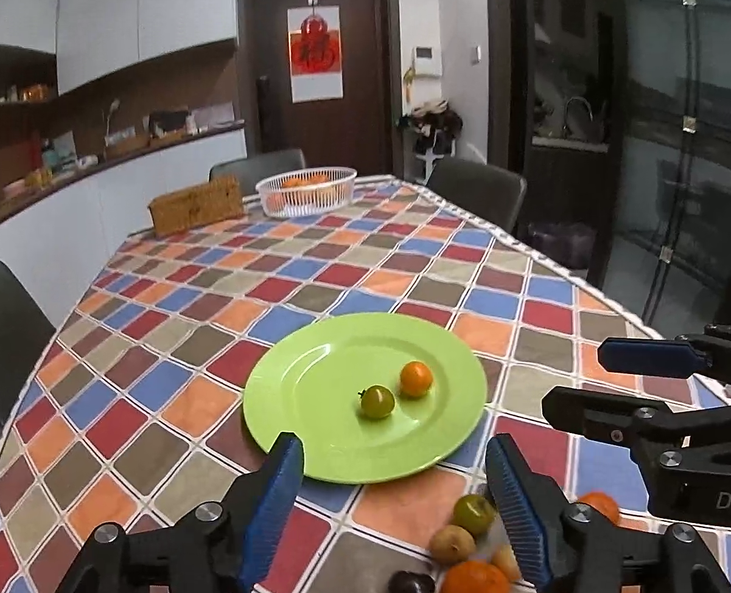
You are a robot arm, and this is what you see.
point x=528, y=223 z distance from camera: 210.7 cm
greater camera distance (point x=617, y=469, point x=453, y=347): point x=453, y=347
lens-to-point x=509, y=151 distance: 185.8 cm
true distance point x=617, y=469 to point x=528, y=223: 212.1 cm
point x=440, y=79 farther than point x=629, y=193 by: 99.0 cm
